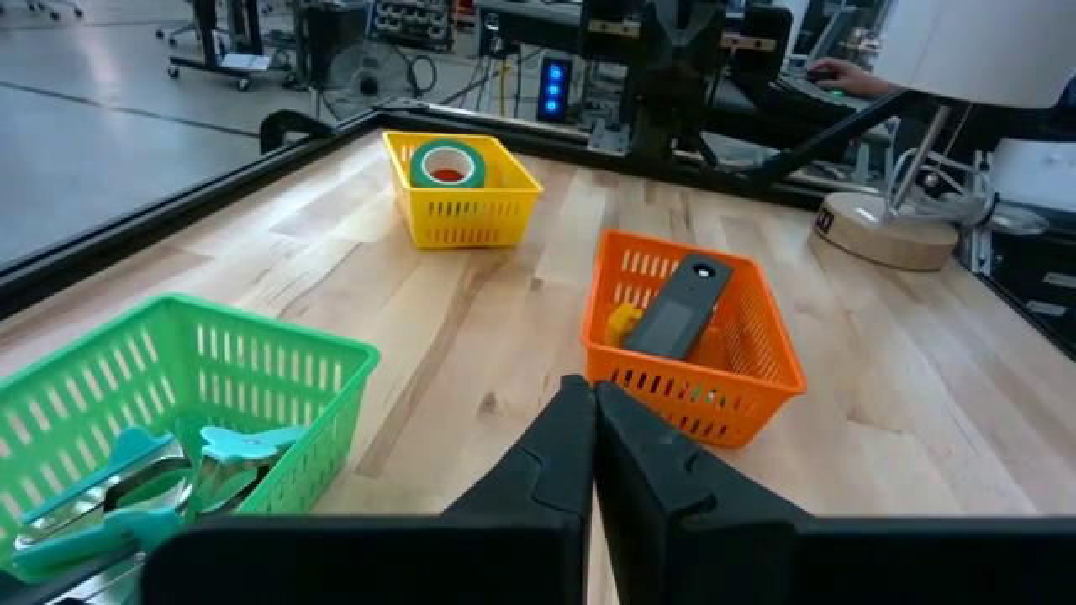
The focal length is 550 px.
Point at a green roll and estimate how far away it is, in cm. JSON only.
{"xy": [446, 160], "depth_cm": 45.8}
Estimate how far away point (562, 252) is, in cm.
49.6
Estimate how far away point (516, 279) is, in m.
0.44
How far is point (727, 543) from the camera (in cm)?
4.7
